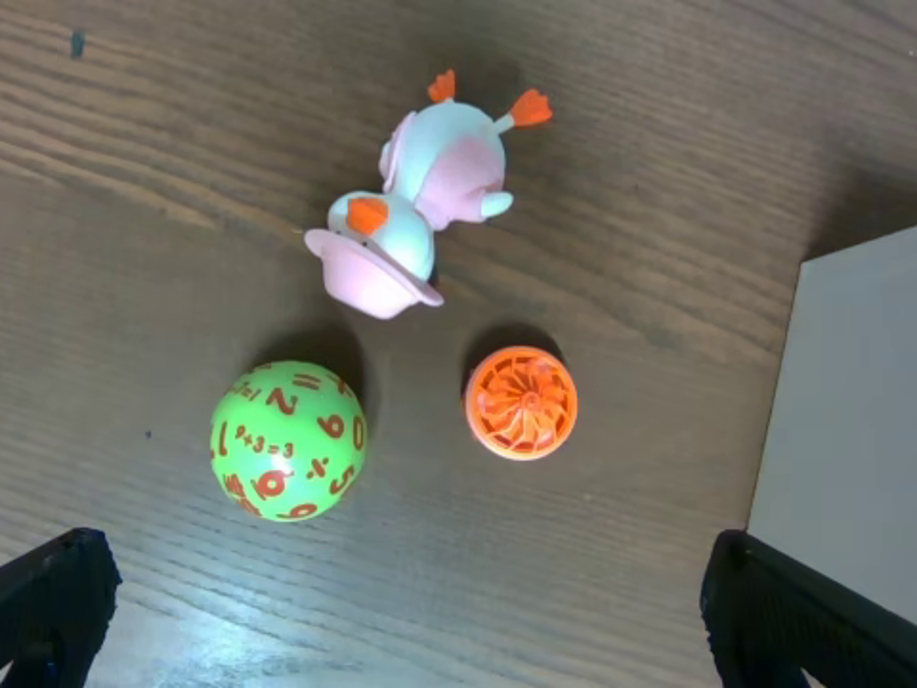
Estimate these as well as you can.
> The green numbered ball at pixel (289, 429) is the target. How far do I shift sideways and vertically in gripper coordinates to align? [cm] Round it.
Move the gripper 4 centimetres to the left and 6 centimetres down.
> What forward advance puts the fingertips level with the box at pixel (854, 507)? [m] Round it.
0.13 metres.
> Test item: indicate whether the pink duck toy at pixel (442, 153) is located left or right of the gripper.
Pretty sure it's right.
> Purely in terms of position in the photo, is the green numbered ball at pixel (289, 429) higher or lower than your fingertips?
In the photo, the green numbered ball at pixel (289, 429) appears higher than the fingertips.
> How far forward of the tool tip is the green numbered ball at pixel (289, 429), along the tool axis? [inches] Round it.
5 inches along the approach axis.
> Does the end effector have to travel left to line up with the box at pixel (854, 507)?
No.
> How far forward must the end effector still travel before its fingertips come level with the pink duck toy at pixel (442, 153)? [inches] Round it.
8 inches more.
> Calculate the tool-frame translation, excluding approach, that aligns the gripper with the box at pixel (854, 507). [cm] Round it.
Aligning the claw with the box at pixel (854, 507) in the gripper frame takes 19 centimetres to the right and 10 centimetres down.
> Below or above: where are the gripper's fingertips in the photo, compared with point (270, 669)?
The gripper's fingertips appear above point (270, 669) in the photo.
